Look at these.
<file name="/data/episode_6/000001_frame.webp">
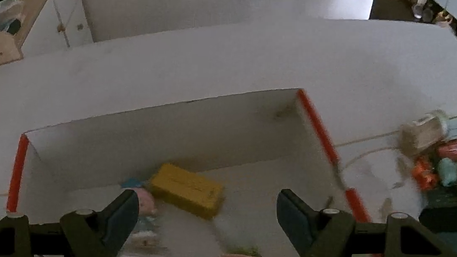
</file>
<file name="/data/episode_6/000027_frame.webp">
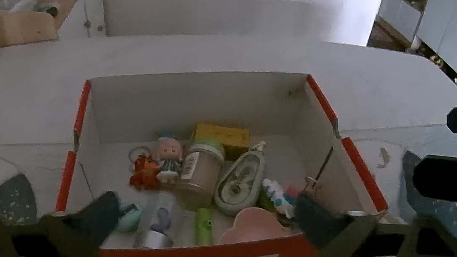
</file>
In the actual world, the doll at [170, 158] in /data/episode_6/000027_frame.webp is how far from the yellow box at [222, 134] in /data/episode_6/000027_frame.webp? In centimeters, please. 7.2 centimeters or so.
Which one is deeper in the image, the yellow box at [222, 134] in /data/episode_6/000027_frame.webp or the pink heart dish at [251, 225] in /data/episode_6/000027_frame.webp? I think the yellow box.
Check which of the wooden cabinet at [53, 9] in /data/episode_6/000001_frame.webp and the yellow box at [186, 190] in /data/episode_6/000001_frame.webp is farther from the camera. The wooden cabinet, by depth.
